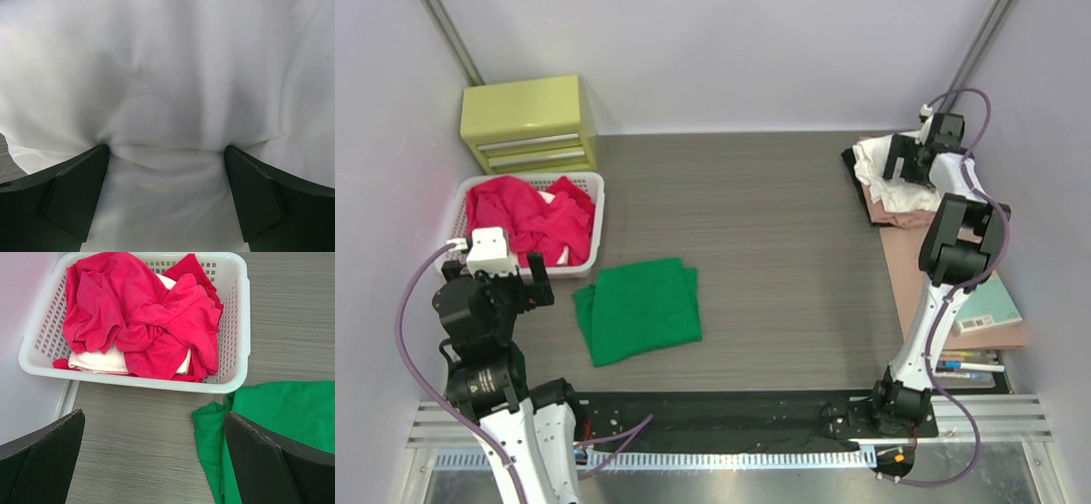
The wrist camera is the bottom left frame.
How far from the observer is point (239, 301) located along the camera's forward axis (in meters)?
0.374

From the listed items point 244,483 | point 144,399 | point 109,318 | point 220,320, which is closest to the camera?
point 244,483

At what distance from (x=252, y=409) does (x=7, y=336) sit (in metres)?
0.389

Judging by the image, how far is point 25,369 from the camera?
353 millimetres

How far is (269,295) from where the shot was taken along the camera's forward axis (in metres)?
0.501

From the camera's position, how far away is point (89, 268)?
1.430 ft

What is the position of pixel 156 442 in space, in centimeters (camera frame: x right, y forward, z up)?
(-1.9, 39.2, -10.9)

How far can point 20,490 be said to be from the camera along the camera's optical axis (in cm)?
7.6

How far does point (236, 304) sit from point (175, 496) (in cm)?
32.3

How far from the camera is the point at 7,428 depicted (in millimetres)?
352

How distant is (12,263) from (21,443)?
36.5 cm

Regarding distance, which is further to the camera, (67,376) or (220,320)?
(220,320)

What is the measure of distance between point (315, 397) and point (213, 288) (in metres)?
0.259

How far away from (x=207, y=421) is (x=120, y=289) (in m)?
0.266

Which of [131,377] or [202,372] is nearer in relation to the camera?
[131,377]

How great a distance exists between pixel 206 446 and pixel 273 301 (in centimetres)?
33.4

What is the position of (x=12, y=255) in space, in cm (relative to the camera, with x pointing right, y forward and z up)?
(-22.8, 34.1, 18.1)

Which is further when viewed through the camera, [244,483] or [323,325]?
[323,325]

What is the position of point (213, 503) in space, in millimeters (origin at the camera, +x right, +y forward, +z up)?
(70, 349, -191)

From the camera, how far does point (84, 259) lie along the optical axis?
43.4 centimetres

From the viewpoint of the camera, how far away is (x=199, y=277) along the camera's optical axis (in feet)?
1.395

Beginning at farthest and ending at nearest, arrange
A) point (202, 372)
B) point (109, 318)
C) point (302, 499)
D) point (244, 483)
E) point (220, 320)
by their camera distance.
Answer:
point (220, 320) > point (202, 372) > point (109, 318) > point (244, 483) > point (302, 499)

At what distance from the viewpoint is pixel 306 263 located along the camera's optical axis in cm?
53.0
